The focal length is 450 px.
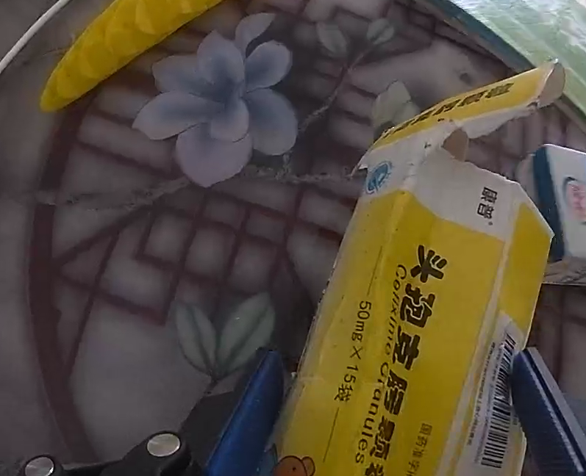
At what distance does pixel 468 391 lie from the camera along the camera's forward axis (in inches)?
3.75

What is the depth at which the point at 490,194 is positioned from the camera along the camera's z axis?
0.363 ft

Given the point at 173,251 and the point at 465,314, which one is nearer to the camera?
the point at 465,314

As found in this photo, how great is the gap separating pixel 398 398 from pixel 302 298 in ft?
0.244

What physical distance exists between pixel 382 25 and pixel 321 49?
0.139 feet

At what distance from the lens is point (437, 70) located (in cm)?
21.5

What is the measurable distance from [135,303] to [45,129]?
86 mm

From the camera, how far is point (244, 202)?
17.1cm

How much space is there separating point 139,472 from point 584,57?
316 millimetres

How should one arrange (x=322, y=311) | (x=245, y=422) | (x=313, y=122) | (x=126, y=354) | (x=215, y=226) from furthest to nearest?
1. (x=313, y=122)
2. (x=215, y=226)
3. (x=126, y=354)
4. (x=322, y=311)
5. (x=245, y=422)

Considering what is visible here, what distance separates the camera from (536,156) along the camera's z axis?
0.166m

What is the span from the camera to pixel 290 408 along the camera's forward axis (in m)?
0.096

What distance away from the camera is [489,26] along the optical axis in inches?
8.61

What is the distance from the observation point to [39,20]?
0.176 meters

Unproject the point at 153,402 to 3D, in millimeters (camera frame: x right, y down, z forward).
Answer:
(-49, 54, 141)

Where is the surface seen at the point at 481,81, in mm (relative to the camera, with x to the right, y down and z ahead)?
(99, -86, 219)

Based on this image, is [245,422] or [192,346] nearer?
[245,422]
